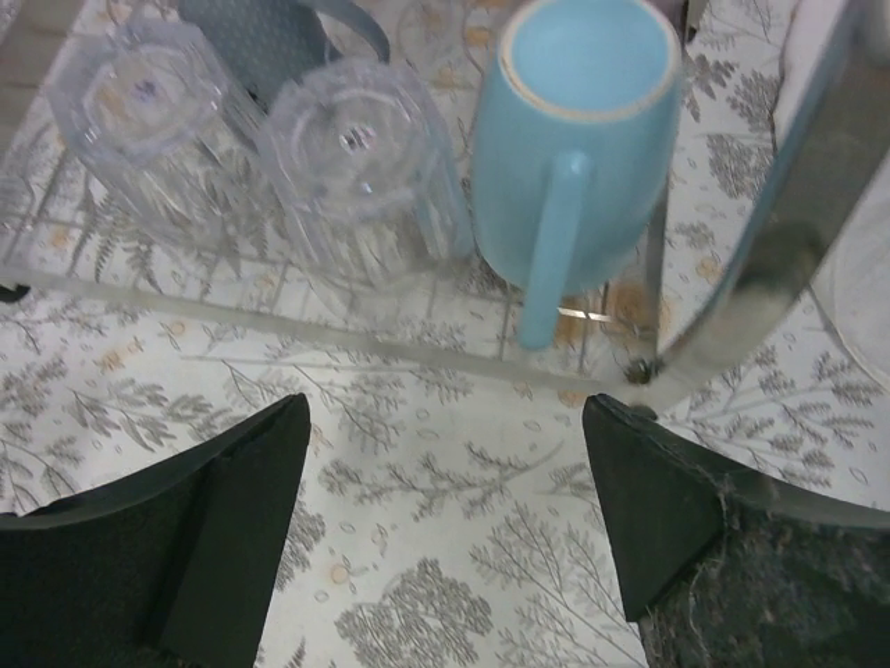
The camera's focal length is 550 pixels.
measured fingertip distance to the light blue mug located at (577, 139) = 93 millimetres
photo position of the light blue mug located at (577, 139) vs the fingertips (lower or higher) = higher
